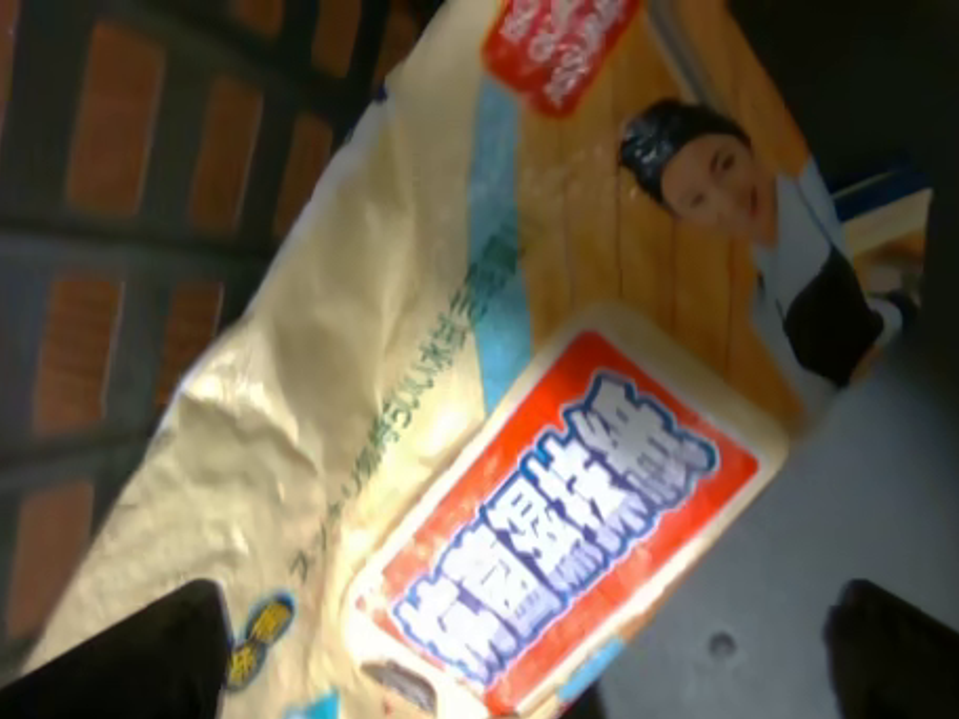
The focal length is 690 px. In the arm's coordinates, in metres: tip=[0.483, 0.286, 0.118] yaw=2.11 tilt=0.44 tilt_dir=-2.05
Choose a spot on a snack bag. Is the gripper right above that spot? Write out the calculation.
Snack bag: pixel (570, 175)
Going straight down, the gripper lands at: (601, 474)
Offset right in the image ≈ 0.001 m
Offset up in the image ≈ 0.067 m
Image right, in the arm's axes = (cos(yaw), sin(yaw)) = (cos(2.11), sin(2.11)) = (-0.513, 0.858)
Image up, in the arm's axes = (-sin(yaw), cos(yaw)) = (-0.858, -0.513)
Move = offset right × image right + offset up × image up = 0.001 × (-0.513, 0.858) + 0.067 × (-0.858, -0.513) = (-0.058, -0.034) m
Target = tip + move = (0.483, 0.286) + (-0.058, -0.034) = (0.425, 0.252) m
Distance to move = √((-0.058)² + (-0.034)²) = 0.067 m
Lined up (within 0.02 m)? 0.067 ≥ 0.02, so no
